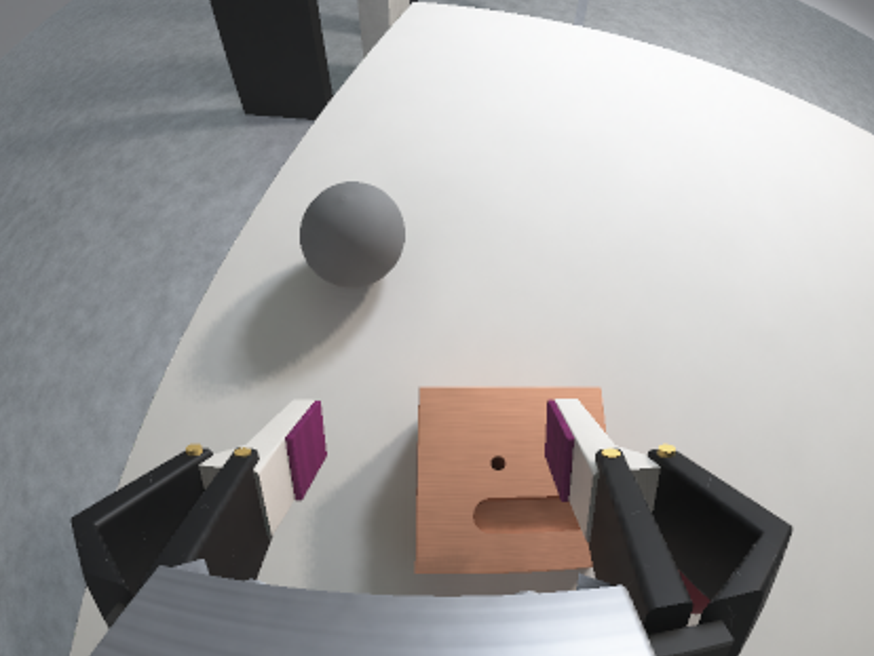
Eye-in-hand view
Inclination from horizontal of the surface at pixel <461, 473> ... 0 degrees
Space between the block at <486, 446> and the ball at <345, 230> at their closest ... 7 cm
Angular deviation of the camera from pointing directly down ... 29 degrees
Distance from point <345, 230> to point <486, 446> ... 12 cm
